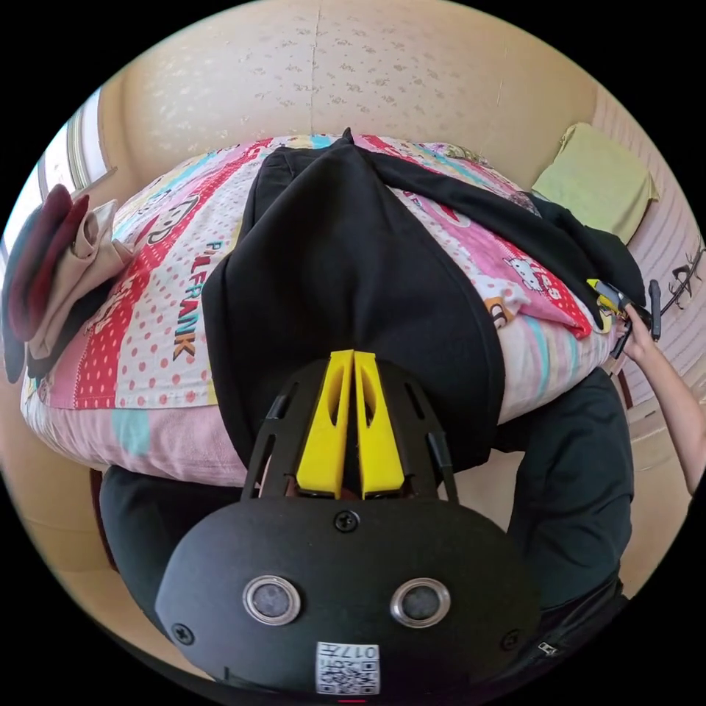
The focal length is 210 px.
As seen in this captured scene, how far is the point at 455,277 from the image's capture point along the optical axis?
0.230m

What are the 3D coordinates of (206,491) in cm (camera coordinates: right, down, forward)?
(-17.5, 15.5, 17.9)

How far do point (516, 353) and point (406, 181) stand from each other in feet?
1.738

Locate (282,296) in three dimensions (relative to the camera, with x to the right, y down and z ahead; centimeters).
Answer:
(-7.1, -6.3, 19.2)

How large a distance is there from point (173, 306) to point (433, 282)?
12.25 inches

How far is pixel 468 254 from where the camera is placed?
299mm

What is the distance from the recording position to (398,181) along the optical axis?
438mm

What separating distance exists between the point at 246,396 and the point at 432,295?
21.6 cm

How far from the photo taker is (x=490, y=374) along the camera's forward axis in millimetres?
191

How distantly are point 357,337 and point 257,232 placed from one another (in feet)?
0.556

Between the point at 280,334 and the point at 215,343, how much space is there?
60 mm

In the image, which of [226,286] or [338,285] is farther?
[338,285]

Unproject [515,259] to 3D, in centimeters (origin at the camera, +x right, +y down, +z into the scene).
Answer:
(33.1, -20.5, 31.9)

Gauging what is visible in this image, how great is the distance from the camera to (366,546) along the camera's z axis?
0.134 ft

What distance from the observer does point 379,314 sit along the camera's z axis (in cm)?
21.1

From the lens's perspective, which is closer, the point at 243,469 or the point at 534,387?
the point at 243,469

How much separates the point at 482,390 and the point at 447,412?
4.6 centimetres

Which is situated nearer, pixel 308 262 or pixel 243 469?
pixel 243 469

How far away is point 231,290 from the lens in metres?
0.169

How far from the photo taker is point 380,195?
12.84 inches

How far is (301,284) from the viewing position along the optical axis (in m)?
0.210
